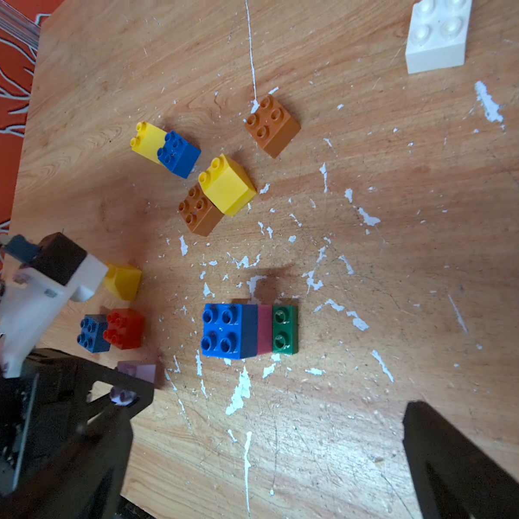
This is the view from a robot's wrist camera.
delta to the white brick near x=437, y=36 (gripper frame): Right by 10.1 centimeters / up by 11.8 centimeters / forward by 14.7 centimeters.
TCP lateral offset to the dark green plate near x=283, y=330: Right by 1.1 centimeters.
the blue brick near x=226, y=330 lateral offset from jaws: Left by 2.7 centimeters.
